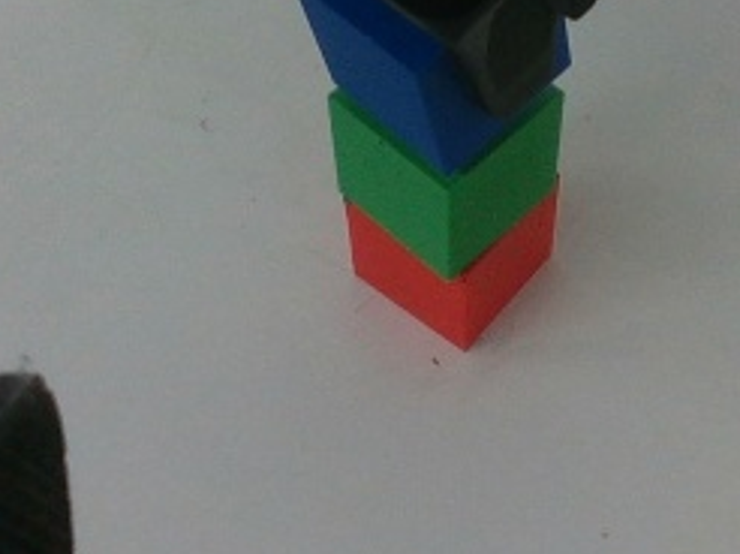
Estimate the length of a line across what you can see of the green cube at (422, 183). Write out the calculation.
Actual span: about 6.6 cm
Edges: (342, 185), (553, 182)
Apparent span = sqrt((553 - 342)^2 + (185 - 182)^2) = 211 px
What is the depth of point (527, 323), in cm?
46.1
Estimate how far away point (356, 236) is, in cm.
45.1
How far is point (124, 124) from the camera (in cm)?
51.3
